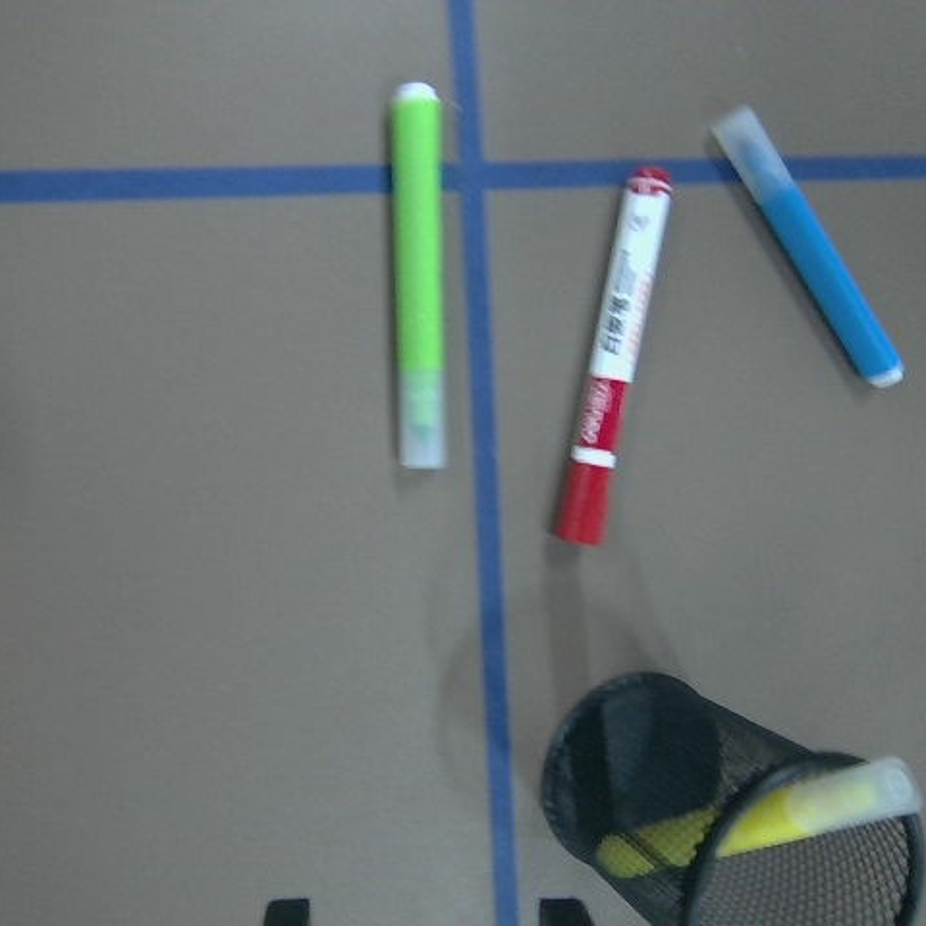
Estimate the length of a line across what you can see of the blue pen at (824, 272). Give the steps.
Real span ≈ 13.3 cm
Endpoints: (728, 114), (892, 385)
Apparent span = √((892 - 728)² + (385 - 114)²) = 317 px
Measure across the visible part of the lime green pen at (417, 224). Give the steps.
Real span ≈ 13.2 cm
Endpoints: (415, 83), (422, 467)
Apparent span = √((422 - 415)² + (467 - 83)²) = 384 px
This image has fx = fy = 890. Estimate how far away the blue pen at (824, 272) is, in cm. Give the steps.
Distance from the camera = focal length × real span / apparent span = 890 × 13.3 / 317 = 37.3 cm
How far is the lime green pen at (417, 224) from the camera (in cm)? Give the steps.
Distance from the camera = focal length × real span / apparent span = 890 × 13.2 / 384 = 30.6 cm
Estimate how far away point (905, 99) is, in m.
0.379
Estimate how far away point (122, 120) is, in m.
0.291
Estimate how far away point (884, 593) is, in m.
0.398
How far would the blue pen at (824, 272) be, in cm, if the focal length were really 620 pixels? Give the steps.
Distance from the camera = focal length × real span / apparent span = 620 × 13.3 / 317 = 26.0 cm
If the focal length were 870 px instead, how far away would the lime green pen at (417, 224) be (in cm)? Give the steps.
Distance from the camera = focal length × real span / apparent span = 870 × 13.2 / 384 = 29.9 cm
